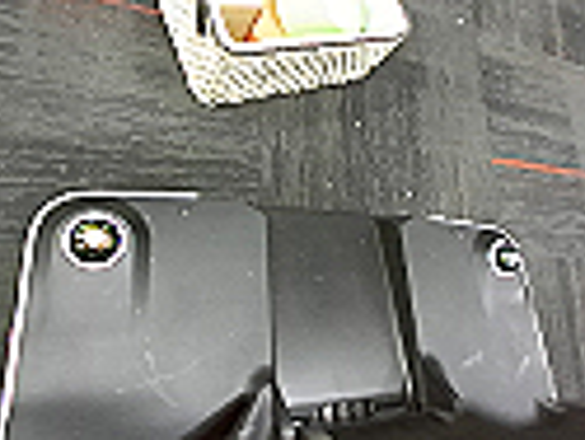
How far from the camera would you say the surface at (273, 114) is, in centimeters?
Depth: 84.1 centimeters.

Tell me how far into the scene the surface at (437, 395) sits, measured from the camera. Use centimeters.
48.1 centimeters or so.

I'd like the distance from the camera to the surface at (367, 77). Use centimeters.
Its depth is about 96.0 centimeters.

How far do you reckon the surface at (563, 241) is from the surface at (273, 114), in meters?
Just about 0.868 meters.

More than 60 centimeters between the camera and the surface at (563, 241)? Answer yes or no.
Yes.

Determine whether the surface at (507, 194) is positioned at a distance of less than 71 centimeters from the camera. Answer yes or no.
No.

